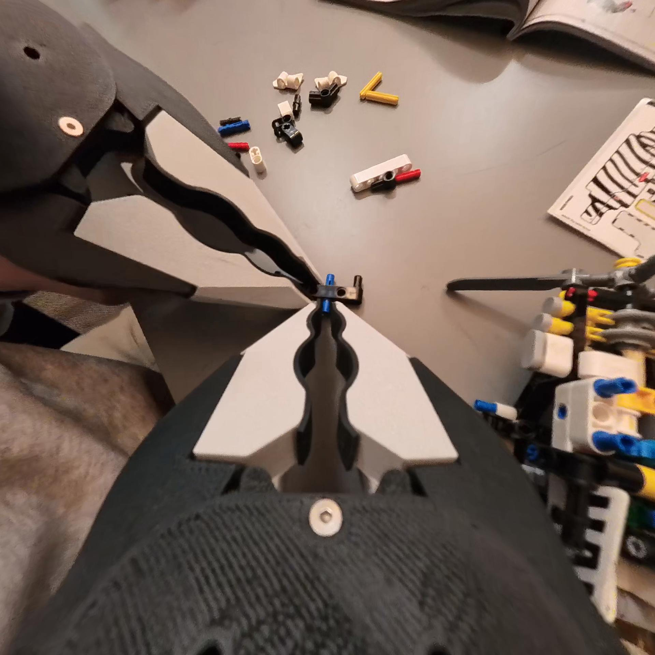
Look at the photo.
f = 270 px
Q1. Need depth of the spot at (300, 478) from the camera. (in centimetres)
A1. The depth is 13.6 cm.

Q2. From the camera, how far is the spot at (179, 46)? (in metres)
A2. Close to 0.244 m.

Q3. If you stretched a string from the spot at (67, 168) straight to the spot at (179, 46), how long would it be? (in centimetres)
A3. Just about 25.3 cm.

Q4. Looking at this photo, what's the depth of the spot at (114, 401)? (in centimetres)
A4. The depth is 17.0 cm.

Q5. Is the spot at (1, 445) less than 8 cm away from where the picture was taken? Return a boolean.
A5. False

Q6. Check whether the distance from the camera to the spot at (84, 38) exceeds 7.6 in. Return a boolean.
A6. False

